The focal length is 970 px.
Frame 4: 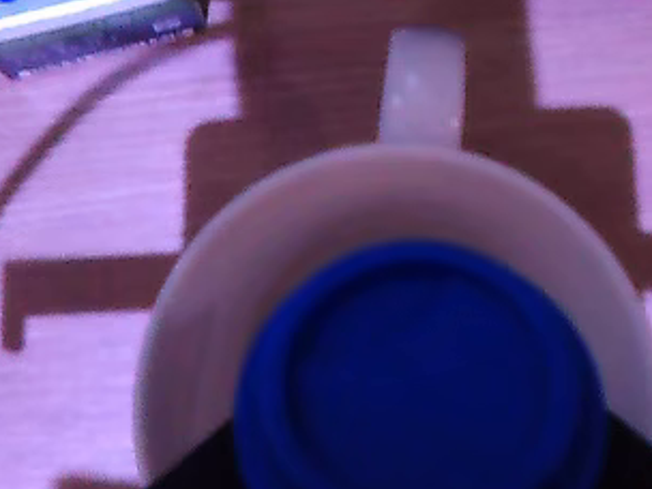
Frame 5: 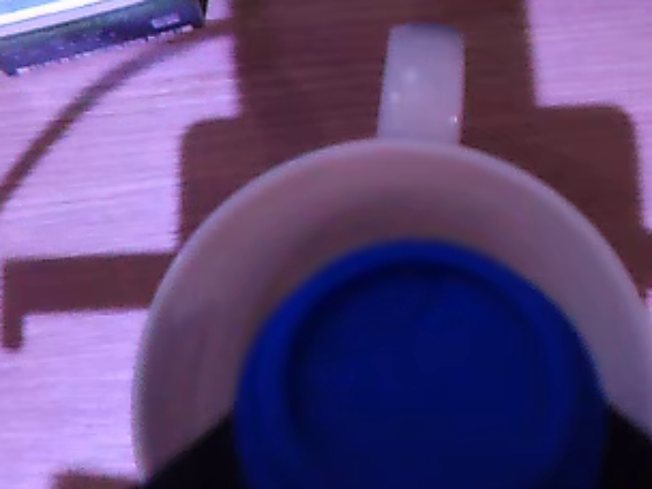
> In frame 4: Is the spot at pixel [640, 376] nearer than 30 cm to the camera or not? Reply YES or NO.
YES
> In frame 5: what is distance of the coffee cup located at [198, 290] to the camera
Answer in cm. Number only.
15.7
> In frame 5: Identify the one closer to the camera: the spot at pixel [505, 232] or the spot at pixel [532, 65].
spot at pixel [505, 232]
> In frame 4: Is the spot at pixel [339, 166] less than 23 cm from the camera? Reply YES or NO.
YES
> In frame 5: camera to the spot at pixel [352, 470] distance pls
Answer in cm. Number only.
7.5
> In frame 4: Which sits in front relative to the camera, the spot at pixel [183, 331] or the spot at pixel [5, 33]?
spot at pixel [183, 331]
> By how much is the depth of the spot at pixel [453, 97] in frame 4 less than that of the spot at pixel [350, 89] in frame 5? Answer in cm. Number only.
6.7
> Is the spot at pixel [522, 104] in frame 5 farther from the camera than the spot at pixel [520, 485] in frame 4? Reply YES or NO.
YES
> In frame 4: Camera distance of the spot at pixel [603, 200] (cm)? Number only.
23.1
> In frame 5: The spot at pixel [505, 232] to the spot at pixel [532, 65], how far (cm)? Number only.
8.4
